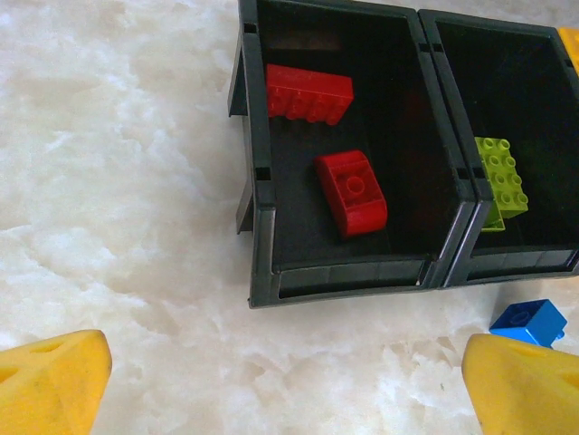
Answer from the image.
(1) how far is the hand from the black bin at (262, 227) at the finger tips
A rough figure will do.
Solution: The black bin at (262, 227) is 8 centimeters away.
